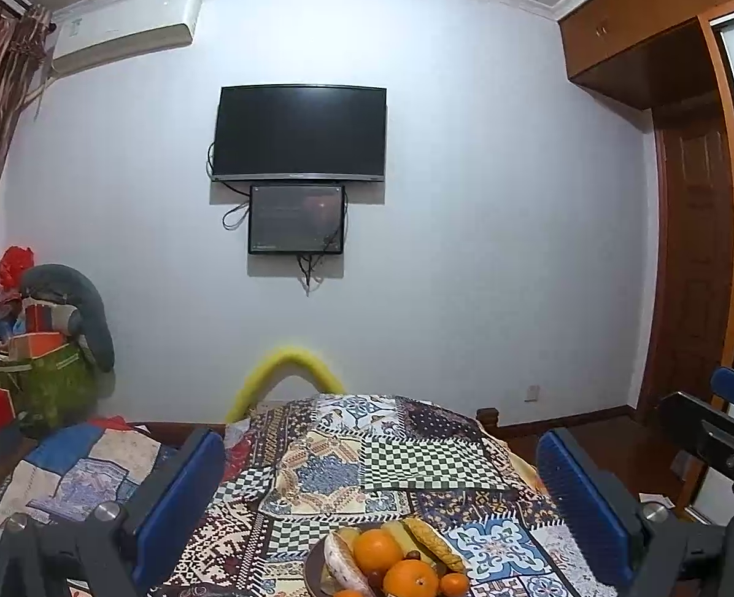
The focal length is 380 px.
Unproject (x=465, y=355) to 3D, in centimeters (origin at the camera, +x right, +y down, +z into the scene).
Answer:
(47.5, 27.4, 176.5)

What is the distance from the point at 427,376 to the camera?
1747 millimetres

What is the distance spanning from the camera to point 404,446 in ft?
2.414

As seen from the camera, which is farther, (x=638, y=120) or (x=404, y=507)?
(x=638, y=120)

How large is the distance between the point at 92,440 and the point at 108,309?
825mm

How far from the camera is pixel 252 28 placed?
1.405 meters

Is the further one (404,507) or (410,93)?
(410,93)

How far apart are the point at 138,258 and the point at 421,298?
1303 mm

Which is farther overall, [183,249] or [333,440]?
[183,249]

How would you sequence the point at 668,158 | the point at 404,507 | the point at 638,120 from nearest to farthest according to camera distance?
the point at 404,507 → the point at 668,158 → the point at 638,120

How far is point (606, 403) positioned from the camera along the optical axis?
1.989m

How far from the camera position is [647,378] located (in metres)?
1.834

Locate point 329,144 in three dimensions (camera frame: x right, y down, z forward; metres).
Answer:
(-0.157, -0.641, 1.472)

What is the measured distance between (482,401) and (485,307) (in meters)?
0.492

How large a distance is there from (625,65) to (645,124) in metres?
0.685

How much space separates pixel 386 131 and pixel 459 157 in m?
0.357

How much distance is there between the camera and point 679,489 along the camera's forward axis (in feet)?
3.743

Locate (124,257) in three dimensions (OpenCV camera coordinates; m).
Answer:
(-1.098, -0.204, 1.453)

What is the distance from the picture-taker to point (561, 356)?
186.3 centimetres

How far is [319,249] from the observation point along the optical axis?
4.995 feet

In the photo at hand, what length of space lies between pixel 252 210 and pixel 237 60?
29.99 inches

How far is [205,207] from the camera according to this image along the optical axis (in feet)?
4.913

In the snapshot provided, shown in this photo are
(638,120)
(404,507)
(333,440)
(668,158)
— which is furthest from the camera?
(638,120)
